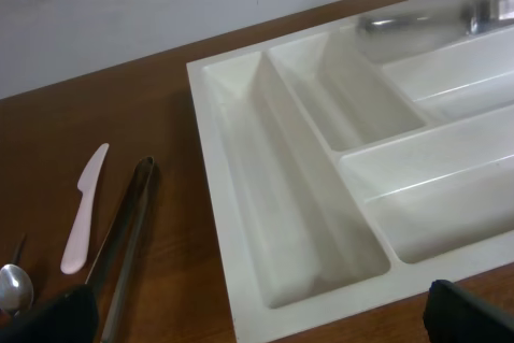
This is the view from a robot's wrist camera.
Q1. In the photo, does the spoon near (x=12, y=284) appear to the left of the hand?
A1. yes

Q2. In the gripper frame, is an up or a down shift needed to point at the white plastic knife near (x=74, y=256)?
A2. down

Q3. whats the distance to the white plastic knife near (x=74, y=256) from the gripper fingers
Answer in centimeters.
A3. about 25.5cm

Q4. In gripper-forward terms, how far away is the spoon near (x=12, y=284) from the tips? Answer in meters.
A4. about 0.127m

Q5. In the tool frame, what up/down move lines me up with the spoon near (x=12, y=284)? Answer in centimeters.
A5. 11.5cm down

